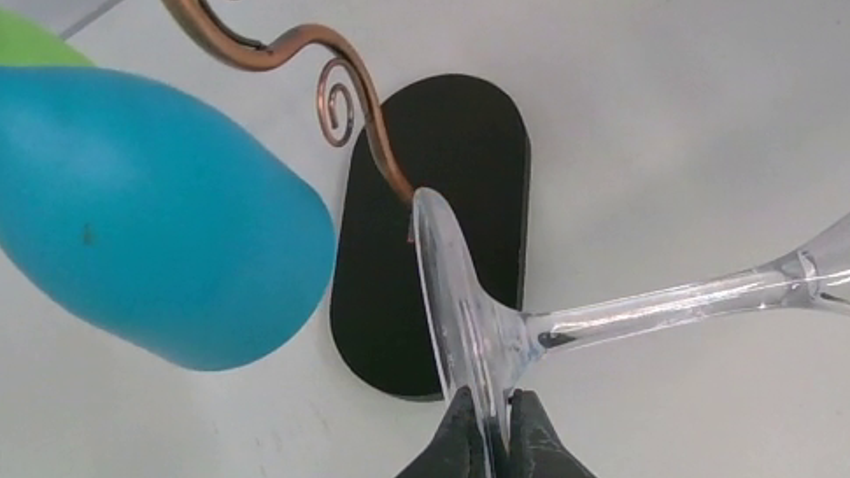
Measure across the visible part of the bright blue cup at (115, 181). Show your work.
Real size ≈ 6.9 cm
Opposite edges: (59, 303), (162, 83)
Apparent size = √((162 - 59)² + (303 - 83)²) = 243 px
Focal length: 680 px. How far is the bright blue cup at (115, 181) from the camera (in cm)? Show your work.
Depth = focal length · real size / apparent size = 680 · 6.9 / 243 = 19.3 cm
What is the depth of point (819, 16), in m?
0.428
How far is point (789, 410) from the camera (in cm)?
36.2
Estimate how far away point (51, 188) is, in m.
0.169
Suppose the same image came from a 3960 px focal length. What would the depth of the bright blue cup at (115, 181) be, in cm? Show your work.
Depth = focal length · real size / apparent size = 3960 · 6.9 / 243 = 112.4 cm
